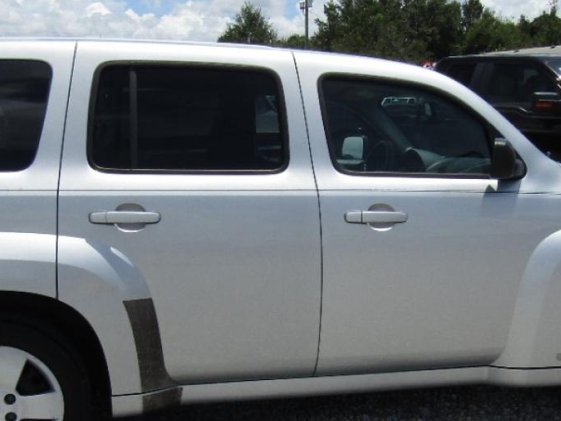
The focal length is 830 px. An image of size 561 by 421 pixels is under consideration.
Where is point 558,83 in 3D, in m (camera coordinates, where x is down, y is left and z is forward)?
(-1.37, -3.04, 9.26)

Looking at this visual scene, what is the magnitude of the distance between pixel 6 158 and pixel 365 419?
2.10m

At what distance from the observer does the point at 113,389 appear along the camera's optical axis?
338cm

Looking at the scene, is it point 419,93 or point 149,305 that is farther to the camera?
point 419,93

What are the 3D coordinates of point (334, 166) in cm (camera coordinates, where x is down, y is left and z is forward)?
(-19, -24, 362)

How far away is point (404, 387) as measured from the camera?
3.75 metres

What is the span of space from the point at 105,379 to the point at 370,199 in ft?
4.53

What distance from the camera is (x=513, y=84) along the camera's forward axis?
32.0 feet

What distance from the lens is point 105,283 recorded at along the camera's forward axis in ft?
10.7

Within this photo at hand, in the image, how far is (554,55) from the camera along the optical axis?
9.60m

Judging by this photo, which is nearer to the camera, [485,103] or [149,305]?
[149,305]

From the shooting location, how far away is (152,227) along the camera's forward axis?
10.9 feet

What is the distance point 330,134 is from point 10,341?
5.27ft

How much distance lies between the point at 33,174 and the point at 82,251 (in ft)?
1.18

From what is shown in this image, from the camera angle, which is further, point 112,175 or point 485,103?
point 485,103

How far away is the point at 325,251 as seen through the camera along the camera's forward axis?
11.5 feet

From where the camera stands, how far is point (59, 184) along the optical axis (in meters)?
3.28

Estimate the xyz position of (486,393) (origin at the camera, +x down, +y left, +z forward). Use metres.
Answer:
(1.00, -1.12, 4.44)

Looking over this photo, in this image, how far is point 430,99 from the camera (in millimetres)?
3950

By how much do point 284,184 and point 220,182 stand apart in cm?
28

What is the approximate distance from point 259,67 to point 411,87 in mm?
748
